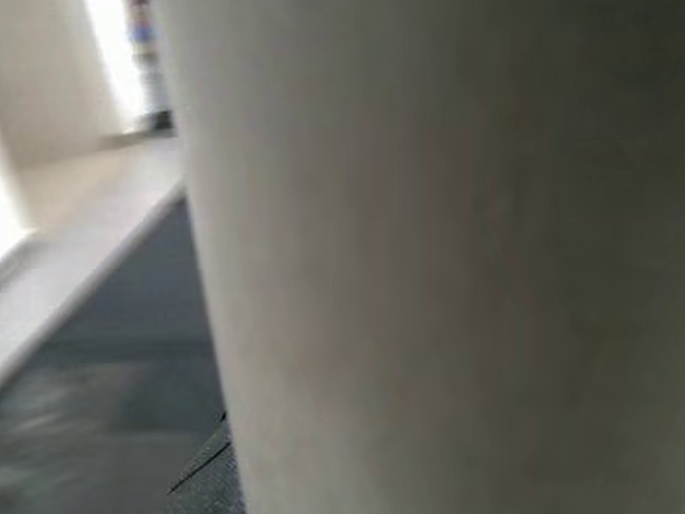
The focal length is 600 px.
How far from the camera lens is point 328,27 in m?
0.04

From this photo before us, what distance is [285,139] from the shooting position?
0.04 metres

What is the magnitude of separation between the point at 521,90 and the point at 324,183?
1.4 centimetres

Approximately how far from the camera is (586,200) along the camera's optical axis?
0.129 feet

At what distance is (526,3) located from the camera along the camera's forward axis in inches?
1.40

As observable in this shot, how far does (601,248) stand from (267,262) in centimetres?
2.5

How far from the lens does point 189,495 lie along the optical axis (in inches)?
2.74

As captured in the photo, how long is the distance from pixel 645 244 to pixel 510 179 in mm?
11

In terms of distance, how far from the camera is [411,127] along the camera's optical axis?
39 mm

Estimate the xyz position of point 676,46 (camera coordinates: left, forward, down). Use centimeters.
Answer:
(-2.0, 3.6, -1.3)

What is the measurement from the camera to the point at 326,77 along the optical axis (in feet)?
0.13

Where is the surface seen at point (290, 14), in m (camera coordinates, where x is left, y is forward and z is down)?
(0.003, 0.039, -0.015)

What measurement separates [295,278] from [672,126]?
28 millimetres

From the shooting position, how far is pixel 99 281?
0.48 m

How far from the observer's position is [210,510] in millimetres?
66

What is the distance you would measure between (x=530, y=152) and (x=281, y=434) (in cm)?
3.3

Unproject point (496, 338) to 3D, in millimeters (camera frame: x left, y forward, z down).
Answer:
(-11, 44, 6)
